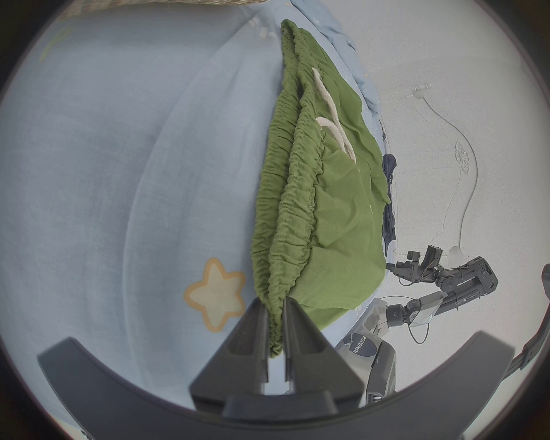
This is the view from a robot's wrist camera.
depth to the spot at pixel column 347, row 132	16.8cm.
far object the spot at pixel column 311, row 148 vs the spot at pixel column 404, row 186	The spot at pixel column 404, row 186.
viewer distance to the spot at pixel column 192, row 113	6.3cm.
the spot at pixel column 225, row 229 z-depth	7.9cm.
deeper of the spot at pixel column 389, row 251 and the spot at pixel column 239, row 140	The spot at pixel column 389, row 251.
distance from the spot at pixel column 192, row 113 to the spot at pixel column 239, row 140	3.3cm.
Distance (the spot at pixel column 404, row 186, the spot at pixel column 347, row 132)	96.4cm.
